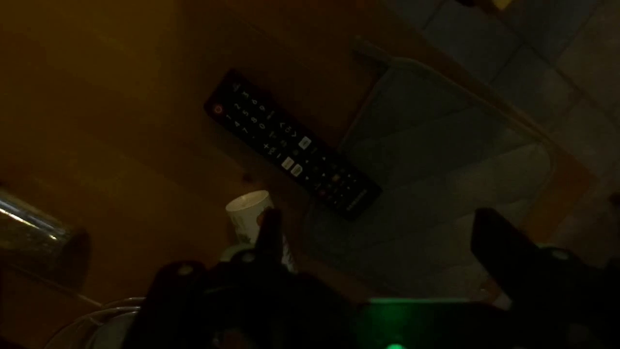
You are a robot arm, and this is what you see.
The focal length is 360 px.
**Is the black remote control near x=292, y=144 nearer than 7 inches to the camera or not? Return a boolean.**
false

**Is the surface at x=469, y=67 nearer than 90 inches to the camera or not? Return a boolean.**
true

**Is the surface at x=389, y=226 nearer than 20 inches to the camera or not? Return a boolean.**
true

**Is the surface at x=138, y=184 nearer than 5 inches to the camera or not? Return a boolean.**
false

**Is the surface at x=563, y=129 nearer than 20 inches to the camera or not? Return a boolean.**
false

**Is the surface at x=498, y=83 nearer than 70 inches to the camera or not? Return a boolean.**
true

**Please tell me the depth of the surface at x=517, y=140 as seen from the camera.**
approx. 13.4 inches

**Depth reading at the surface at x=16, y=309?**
approx. 13.7 inches

